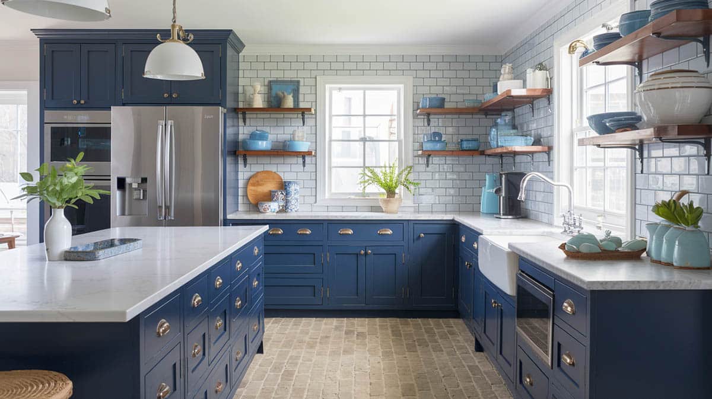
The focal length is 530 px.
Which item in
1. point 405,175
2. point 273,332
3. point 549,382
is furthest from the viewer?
point 405,175

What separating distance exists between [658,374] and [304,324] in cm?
333

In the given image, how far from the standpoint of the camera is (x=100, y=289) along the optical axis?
1829mm

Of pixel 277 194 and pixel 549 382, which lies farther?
pixel 277 194

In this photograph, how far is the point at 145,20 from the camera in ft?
15.3

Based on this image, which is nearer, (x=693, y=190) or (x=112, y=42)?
(x=693, y=190)

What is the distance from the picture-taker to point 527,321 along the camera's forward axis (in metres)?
2.71

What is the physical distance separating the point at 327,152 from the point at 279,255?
50.2 inches

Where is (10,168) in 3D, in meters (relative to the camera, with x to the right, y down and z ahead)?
(-3.88, -0.35, 5.97)

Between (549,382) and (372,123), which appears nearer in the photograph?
(549,382)

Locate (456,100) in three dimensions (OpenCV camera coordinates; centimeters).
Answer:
(106, -104, 558)

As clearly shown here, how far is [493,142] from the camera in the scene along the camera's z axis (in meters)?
4.95

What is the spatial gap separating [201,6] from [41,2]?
2267 millimetres

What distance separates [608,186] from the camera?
3.44m

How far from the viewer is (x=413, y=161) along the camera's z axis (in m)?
5.59

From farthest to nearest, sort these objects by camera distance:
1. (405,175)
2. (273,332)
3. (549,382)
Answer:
(405,175)
(273,332)
(549,382)

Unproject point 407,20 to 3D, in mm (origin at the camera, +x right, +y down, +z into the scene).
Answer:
(449, -1551, 4598)

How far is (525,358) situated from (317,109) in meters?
3.53

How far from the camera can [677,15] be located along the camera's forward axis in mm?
2125

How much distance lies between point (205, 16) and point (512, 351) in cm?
356

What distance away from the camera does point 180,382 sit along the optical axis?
210cm

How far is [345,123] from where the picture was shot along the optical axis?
5664mm

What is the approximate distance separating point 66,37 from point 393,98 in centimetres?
322
